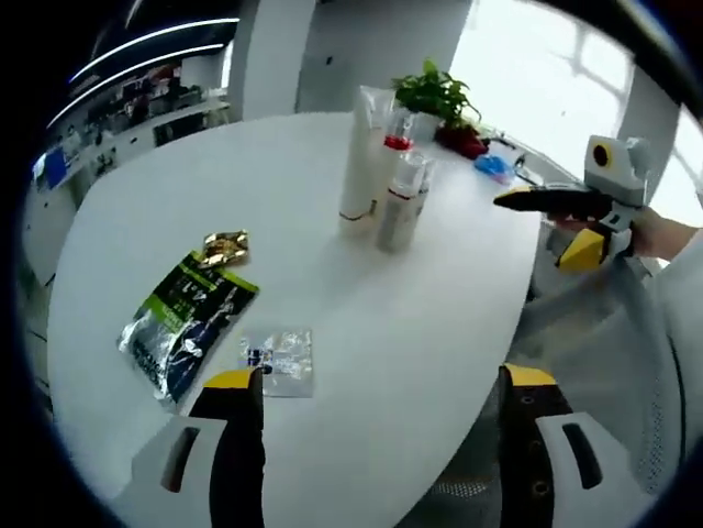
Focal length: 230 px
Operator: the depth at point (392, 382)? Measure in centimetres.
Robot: Somewhere near 18.1cm.
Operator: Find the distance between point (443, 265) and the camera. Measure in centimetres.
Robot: Close to 30.1cm.
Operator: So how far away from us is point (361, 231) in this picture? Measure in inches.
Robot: Somewhere near 11.9in.
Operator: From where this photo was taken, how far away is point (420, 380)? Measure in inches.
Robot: The depth is 7.3in.
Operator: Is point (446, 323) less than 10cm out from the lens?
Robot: no
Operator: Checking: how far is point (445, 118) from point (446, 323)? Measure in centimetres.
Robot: ~94.3cm
